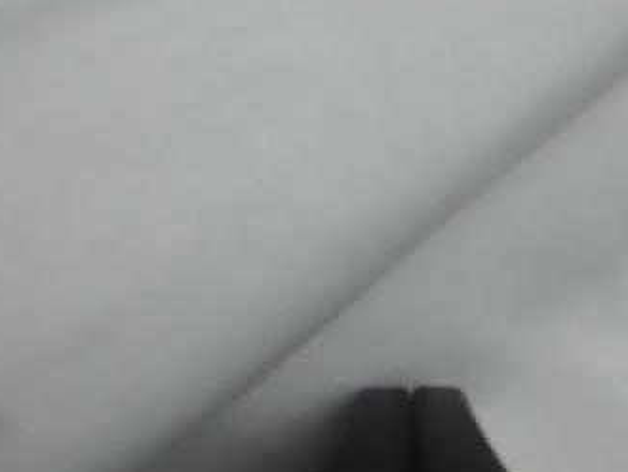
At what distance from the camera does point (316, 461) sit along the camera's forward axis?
120mm

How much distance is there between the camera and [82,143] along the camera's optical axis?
96 mm

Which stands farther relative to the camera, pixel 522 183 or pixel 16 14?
pixel 522 183

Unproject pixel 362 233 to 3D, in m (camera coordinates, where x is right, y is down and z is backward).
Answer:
(0.006, 0.000, -0.110)

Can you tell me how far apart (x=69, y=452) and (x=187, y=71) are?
4.0 centimetres

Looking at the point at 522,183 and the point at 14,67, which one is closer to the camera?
the point at 14,67

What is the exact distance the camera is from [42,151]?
0.310ft

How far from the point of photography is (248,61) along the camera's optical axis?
0.103 m

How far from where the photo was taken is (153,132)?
98 millimetres

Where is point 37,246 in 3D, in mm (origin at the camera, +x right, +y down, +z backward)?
(-26, 1, -93)

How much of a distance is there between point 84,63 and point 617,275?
0.086 meters

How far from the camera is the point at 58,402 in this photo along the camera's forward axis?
0.308ft

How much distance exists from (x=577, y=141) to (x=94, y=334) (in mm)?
81

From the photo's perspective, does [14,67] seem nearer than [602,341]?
Yes

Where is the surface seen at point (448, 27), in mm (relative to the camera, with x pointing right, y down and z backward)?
(16, -25, -113)

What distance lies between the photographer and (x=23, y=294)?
3.63 inches

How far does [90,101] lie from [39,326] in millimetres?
23

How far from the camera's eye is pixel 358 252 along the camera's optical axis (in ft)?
0.363

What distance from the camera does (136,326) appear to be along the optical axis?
0.097 m

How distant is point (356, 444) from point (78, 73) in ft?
0.156
